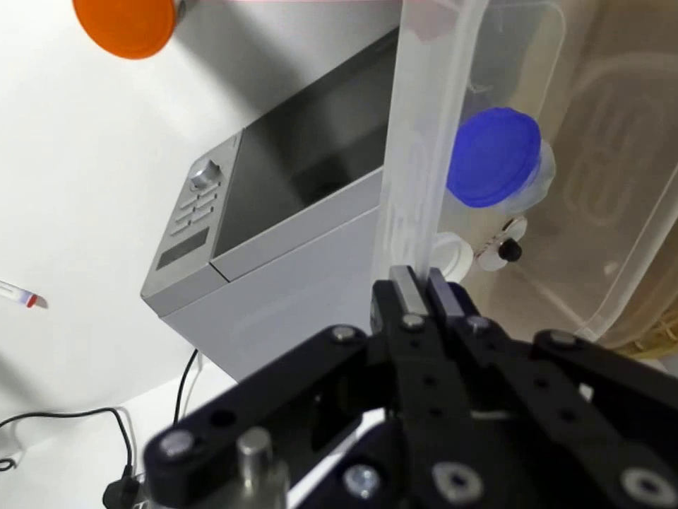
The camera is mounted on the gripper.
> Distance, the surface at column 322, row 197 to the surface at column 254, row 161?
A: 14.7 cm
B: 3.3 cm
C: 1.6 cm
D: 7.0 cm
A
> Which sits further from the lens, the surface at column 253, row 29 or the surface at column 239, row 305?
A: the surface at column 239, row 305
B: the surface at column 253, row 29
B
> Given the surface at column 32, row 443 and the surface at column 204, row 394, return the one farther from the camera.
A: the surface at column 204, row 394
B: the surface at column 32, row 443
B
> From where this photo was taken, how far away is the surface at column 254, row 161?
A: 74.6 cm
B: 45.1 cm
B
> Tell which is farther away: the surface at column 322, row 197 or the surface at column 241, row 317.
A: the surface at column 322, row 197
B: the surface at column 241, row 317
B
